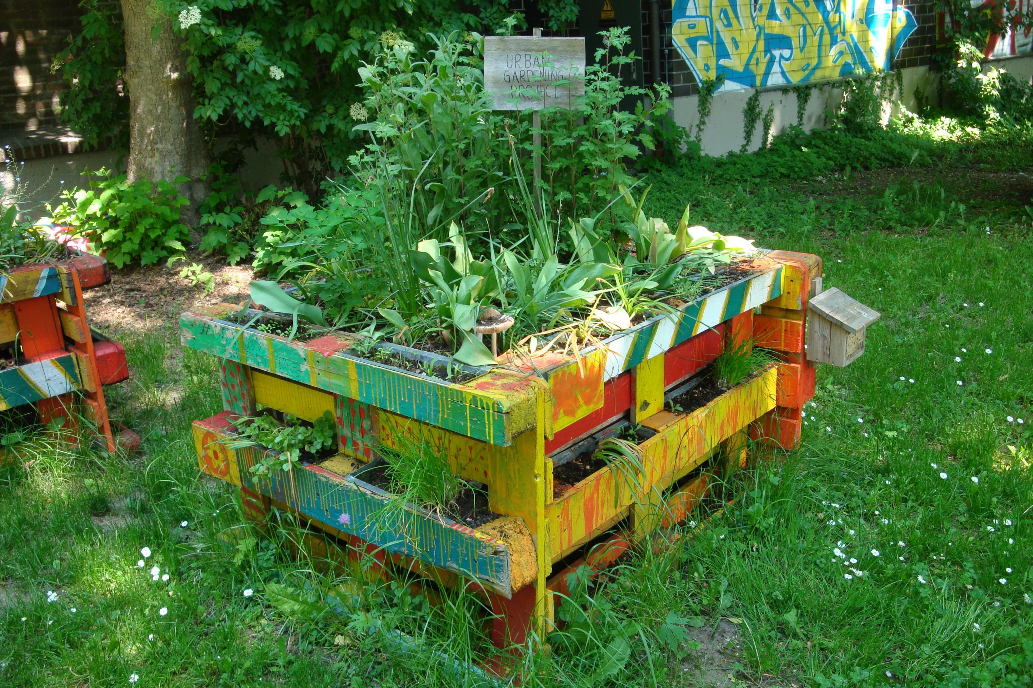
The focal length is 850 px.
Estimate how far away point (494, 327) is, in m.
2.248
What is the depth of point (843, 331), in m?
3.094
